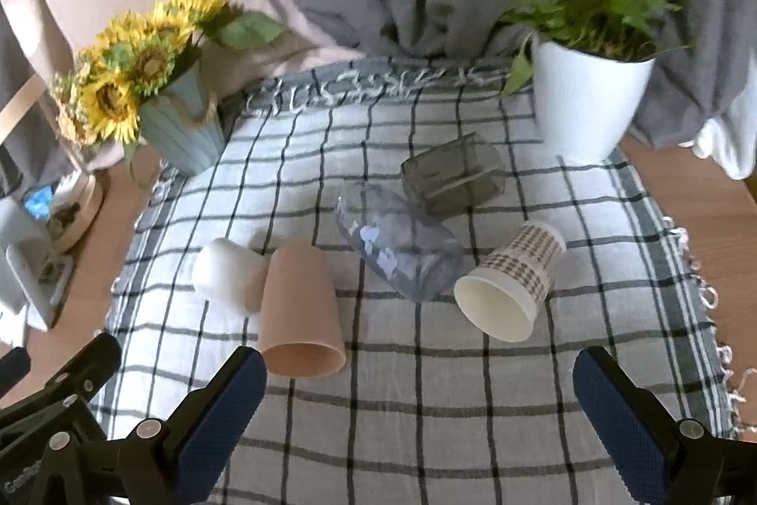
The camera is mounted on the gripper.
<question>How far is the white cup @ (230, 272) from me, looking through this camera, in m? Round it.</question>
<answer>Around 0.31 metres.</answer>
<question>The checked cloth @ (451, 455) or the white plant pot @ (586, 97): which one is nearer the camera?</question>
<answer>The checked cloth is closest.</answer>
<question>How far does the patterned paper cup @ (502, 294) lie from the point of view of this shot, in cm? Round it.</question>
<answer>The camera is 27 centimetres from the patterned paper cup @ (502, 294).</answer>
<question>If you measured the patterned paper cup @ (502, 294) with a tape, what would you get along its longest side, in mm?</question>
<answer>About 102 millimetres.</answer>
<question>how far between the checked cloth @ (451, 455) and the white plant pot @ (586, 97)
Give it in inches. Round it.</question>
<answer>The distance is about 14 inches.</answer>
